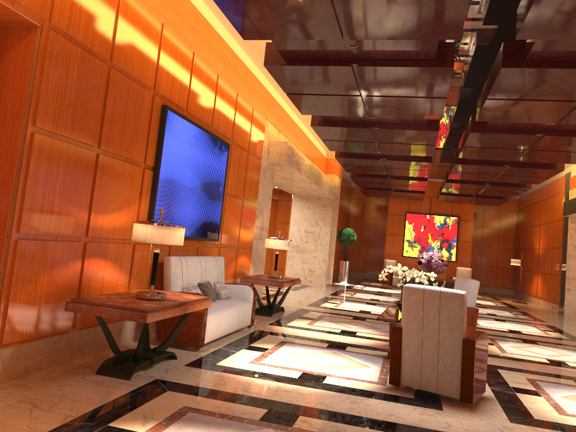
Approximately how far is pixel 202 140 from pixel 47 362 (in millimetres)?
3271

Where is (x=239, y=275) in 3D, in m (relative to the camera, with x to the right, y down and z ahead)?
(-0.82, 1.34, 8.41)

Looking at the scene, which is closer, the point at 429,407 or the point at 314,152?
the point at 429,407

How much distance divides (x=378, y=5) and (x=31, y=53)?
9.12 feet

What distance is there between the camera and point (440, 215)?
19.2 m

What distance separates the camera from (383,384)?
4643 mm

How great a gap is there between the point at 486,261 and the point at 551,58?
17.0 metres

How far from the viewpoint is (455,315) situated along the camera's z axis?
4.22 metres

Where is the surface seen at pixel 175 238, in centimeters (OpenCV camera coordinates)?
(-98, 36, 431)

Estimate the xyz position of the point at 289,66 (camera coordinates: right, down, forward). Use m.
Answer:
(0.02, -1.53, 5.89)

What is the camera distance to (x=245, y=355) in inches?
206

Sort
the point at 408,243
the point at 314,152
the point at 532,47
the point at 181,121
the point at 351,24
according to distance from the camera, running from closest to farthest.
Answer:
the point at 351,24, the point at 532,47, the point at 181,121, the point at 314,152, the point at 408,243

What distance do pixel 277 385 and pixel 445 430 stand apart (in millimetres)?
1407

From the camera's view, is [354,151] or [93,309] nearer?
[93,309]

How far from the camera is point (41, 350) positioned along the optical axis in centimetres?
402

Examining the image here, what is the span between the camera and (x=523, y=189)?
13.4 metres

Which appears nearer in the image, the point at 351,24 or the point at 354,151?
the point at 351,24

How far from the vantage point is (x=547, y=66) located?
17.0 ft

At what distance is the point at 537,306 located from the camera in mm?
15856

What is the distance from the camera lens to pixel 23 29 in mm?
3742

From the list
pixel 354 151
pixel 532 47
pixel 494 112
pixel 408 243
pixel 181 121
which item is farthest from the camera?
pixel 408 243

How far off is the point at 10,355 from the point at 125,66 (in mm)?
2687

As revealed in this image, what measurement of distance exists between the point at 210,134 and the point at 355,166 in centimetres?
646
